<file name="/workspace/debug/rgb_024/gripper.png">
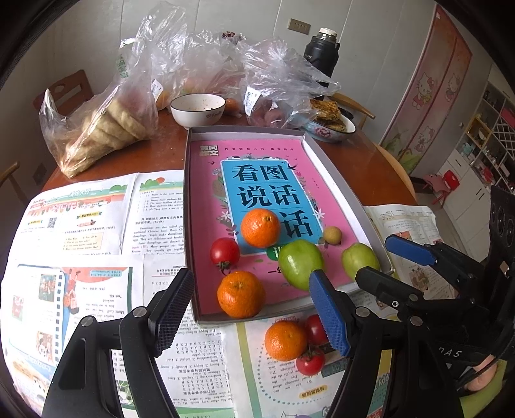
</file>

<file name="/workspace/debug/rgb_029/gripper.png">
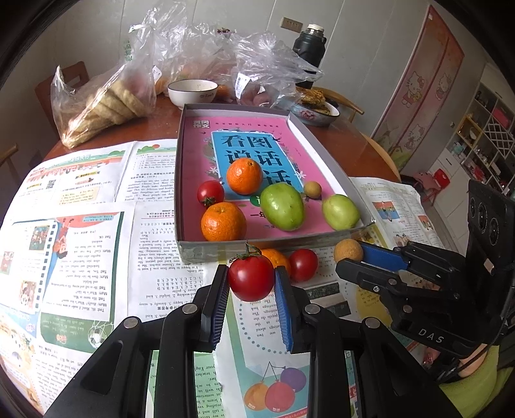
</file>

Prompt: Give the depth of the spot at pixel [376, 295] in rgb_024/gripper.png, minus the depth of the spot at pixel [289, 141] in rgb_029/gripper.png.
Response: -234 mm

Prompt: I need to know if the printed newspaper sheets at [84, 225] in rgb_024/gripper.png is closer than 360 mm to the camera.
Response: yes

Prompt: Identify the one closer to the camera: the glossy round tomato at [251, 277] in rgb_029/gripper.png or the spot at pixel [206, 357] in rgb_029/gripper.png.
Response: the glossy round tomato at [251, 277] in rgb_029/gripper.png

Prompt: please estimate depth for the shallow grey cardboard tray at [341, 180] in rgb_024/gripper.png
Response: 284 mm

